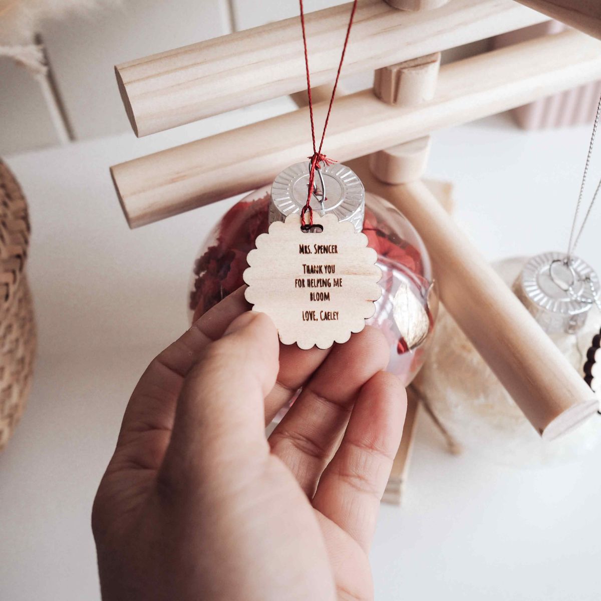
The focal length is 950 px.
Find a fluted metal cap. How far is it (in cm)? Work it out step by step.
Pixel: (335, 194)
Endpoints: (271, 190), (364, 196)
Size in pixels = √((364 − 271)² + (196 − 190)²) = 93 px
Actual size ≈ 2.9 cm
Depth = focal length × actual size / size in pixels = 950 × 2.9 / 93 = 29.6 cm
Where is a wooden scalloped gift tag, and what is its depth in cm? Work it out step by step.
Pixel: (313, 281)
Endpoints: (253, 250), (374, 311)
Size in pixels = √((374 − 253)² + (311 − 250)²) = 136 px
Actual size ≈ 4.1 cm
Depth = focal length × actual size / size in pixels = 950 × 4.1 / 136 = 28.6 cm
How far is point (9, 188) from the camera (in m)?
0.387
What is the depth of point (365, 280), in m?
0.287
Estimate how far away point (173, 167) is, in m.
0.335
